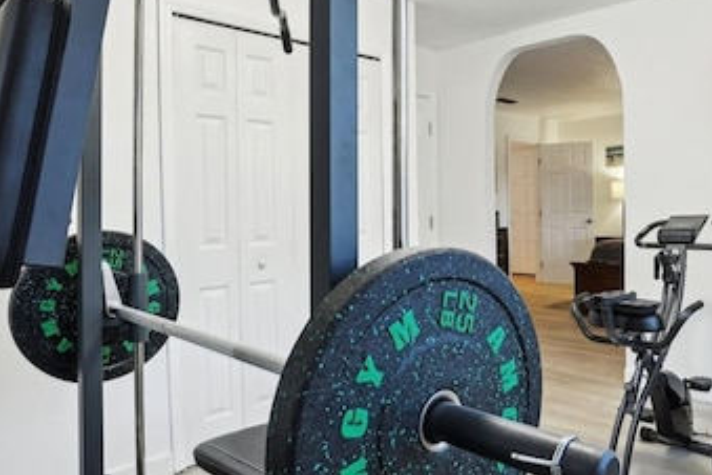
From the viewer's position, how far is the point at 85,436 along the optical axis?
181 centimetres

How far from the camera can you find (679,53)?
3.32m

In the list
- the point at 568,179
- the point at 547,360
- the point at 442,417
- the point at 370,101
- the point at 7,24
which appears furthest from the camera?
the point at 568,179

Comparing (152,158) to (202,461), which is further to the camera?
(152,158)

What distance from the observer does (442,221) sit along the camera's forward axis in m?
4.98

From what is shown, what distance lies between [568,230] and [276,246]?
6276 mm

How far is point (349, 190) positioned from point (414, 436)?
0.96ft

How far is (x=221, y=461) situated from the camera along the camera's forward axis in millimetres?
1804

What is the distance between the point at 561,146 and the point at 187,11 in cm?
683

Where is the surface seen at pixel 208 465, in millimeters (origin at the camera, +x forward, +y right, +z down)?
(1835, -388, 630)

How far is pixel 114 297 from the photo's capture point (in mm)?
1824

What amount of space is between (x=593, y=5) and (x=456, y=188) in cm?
177

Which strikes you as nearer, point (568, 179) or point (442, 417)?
point (442, 417)

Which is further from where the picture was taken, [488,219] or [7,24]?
[488,219]

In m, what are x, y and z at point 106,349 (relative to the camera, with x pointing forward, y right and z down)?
(1.95, -0.69, 0.32)

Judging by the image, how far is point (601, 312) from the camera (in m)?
2.43

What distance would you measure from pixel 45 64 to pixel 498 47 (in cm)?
411

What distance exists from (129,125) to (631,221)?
9.36ft

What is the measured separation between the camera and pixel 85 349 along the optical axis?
5.80 ft

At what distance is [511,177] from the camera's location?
918 cm

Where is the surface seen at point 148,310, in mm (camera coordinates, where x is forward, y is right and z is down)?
(2005, -601, 214)

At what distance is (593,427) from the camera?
9.99 ft

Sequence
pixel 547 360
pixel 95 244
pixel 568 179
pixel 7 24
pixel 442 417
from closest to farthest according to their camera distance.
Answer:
pixel 442 417 → pixel 7 24 → pixel 95 244 → pixel 547 360 → pixel 568 179
